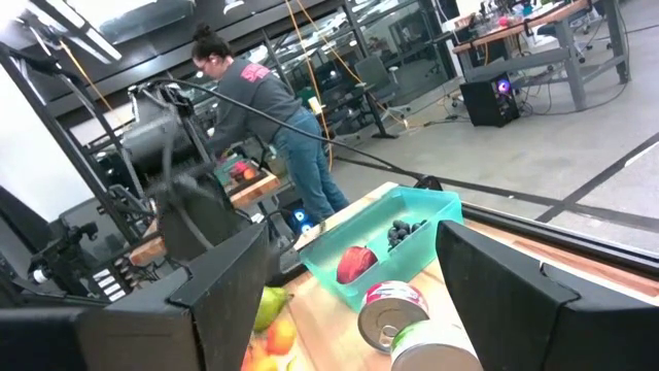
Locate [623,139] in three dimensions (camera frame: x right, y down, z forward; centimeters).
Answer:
(189.3, -27.9, 212.6)

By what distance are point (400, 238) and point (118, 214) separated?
1.61 m

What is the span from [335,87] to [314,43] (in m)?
0.73

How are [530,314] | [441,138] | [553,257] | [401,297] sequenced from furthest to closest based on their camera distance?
[441,138] > [553,257] > [401,297] > [530,314]

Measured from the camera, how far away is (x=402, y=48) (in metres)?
5.06

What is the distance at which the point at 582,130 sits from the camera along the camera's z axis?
8.119 feet

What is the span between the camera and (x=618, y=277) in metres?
0.37

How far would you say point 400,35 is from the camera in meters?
5.01

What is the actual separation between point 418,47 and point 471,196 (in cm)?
348.0

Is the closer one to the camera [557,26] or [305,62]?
[557,26]

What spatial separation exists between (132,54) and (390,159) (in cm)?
374.8

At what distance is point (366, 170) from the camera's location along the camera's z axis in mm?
3951

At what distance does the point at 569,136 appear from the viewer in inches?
97.85

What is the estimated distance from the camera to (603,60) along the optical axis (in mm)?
2984

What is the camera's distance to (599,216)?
1631 mm

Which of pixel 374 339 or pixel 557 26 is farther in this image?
pixel 557 26

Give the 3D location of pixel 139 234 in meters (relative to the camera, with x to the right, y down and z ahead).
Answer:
(-0.988, 0.268, 1.752)
